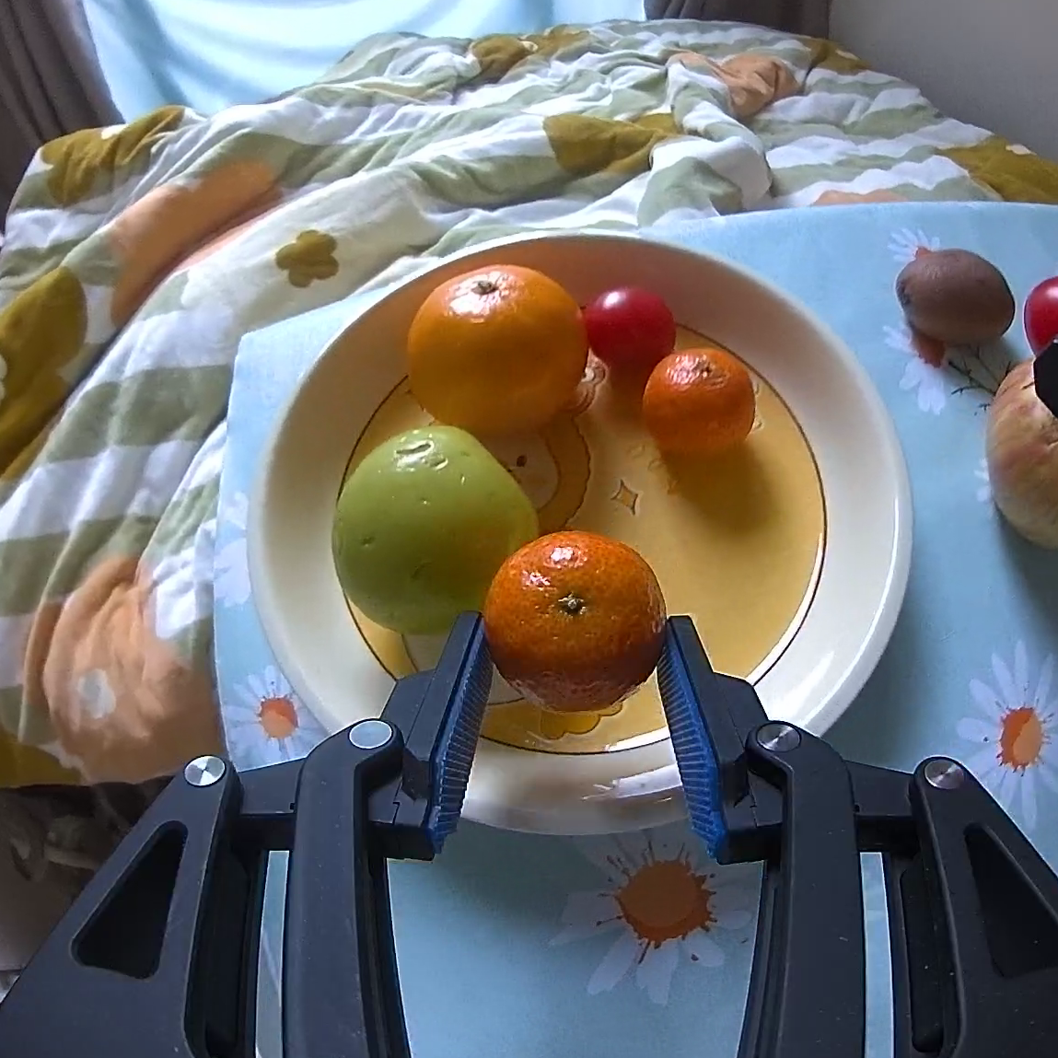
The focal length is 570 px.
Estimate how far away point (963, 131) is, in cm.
60.3
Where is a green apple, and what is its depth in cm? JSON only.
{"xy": [429, 514], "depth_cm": 12.9}
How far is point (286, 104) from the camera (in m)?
0.548
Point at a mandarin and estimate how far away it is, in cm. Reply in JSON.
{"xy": [572, 610], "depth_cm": 10.2}
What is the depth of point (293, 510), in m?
0.165
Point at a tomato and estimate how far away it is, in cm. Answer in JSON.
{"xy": [628, 322], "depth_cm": 18.8}
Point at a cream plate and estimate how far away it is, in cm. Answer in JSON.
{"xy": [782, 547], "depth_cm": 17.1}
